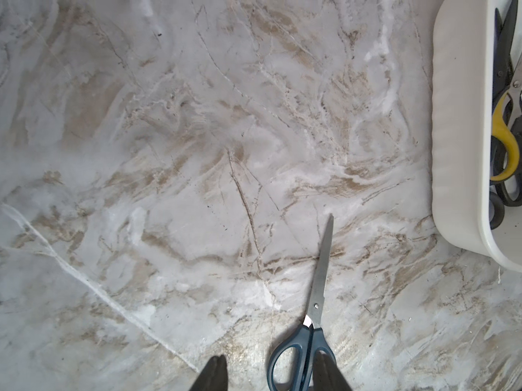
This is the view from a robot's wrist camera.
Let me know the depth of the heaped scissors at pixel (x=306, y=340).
22.4 cm
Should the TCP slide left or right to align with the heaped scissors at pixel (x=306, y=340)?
Right
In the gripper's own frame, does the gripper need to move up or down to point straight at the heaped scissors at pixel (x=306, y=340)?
Down
